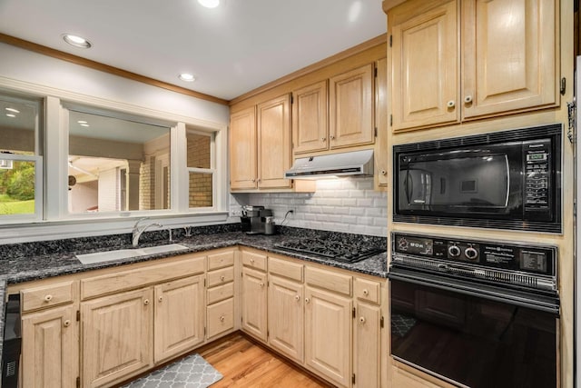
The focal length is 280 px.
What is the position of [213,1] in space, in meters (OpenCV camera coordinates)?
(-0.45, -1.13, 1.66)

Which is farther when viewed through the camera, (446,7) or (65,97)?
(65,97)

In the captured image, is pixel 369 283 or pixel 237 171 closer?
pixel 369 283

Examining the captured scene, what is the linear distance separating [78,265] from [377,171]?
2217 millimetres

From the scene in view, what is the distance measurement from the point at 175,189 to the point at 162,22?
166cm

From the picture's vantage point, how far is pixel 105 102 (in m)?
2.51

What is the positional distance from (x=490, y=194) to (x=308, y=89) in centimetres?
176

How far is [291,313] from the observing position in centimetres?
229

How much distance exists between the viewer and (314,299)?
212 cm

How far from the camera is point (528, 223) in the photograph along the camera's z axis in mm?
1252

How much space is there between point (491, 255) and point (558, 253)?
24cm

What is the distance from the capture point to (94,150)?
104 inches

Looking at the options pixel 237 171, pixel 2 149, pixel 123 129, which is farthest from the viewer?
pixel 237 171

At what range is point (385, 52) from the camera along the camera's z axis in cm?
207

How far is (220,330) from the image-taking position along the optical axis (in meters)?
2.67

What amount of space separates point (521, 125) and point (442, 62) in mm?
512

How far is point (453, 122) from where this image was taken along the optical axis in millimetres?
1482

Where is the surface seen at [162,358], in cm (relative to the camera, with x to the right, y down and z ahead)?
(-104, 134, 230)

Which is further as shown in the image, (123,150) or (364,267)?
(123,150)

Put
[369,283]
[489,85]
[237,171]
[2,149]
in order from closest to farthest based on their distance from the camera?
1. [489,85]
2. [369,283]
3. [2,149]
4. [237,171]

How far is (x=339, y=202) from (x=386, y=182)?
746mm

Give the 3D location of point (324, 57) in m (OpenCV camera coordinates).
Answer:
(0.29, -1.16, 2.38)

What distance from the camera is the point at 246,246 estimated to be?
2725 mm
